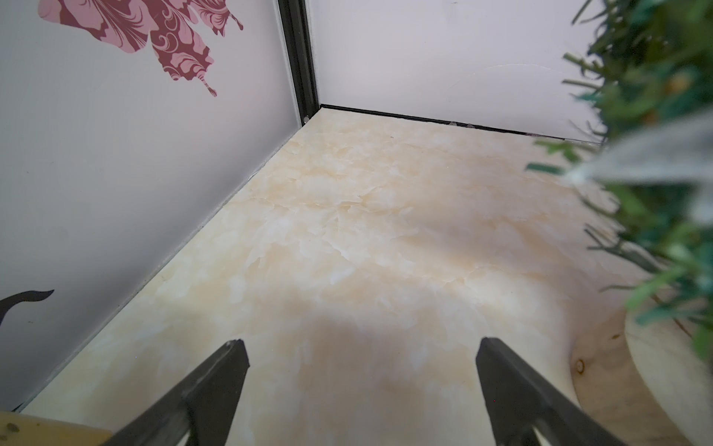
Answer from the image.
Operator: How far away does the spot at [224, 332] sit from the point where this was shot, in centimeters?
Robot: 18.5
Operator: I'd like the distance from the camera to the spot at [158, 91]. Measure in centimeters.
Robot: 25.6
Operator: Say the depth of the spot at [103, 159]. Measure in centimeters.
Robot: 22.5
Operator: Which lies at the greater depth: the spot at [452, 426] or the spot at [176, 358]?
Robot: spot at [176, 358]
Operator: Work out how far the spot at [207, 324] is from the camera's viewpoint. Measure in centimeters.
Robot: 19.0
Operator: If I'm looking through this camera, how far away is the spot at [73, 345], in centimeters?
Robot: 22.7
